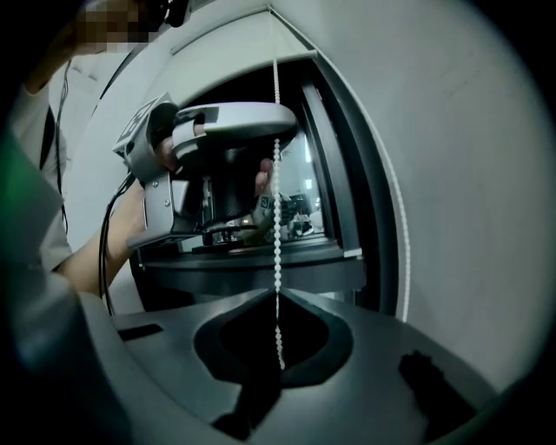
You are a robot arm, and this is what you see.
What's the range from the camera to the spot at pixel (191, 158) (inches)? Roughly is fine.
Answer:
4 inches
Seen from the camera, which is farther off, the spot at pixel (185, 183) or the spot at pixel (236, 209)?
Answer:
the spot at pixel (236, 209)
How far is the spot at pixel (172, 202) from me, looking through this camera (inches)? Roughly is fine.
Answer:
4 inches
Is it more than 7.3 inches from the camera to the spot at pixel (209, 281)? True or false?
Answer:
true
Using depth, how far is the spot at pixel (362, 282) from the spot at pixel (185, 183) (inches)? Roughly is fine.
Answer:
13 inches
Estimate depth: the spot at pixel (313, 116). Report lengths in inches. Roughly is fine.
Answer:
9 inches
